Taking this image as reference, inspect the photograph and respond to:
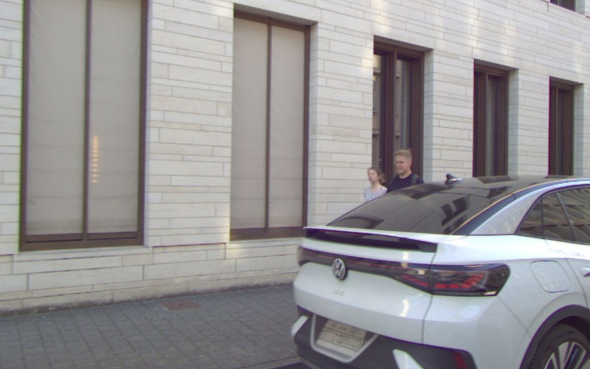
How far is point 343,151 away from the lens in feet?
24.5

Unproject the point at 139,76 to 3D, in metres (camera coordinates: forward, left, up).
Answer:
(6.06, 1.90, 1.27)

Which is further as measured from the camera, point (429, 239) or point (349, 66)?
point (349, 66)

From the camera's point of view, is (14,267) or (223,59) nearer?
(14,267)

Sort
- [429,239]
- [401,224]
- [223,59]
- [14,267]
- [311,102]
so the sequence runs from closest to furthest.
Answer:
[429,239] → [401,224] → [14,267] → [223,59] → [311,102]

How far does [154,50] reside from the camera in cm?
589

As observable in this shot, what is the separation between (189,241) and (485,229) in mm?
4176

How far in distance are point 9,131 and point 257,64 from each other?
10.5 ft

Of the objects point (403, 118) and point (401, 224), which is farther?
point (403, 118)

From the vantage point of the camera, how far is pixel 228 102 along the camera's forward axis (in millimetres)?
6661

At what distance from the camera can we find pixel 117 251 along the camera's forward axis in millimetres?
5744

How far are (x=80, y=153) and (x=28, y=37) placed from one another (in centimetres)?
131

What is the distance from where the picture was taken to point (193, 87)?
6.18 metres

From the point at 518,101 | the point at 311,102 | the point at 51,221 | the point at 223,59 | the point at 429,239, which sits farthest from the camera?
the point at 518,101

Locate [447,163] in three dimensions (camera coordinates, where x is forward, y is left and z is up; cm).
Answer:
(864, -266, 36)

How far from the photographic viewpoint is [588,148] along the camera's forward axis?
11206 mm

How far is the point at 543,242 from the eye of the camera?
9.66 ft

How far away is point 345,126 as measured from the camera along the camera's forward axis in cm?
747

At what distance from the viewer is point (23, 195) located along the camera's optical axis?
542 centimetres

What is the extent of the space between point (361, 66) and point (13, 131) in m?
4.79

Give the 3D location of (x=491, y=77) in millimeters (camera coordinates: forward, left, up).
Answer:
(10047, -4013, 2102)

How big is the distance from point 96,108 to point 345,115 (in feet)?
11.5

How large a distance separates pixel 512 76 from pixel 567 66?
78.6 inches
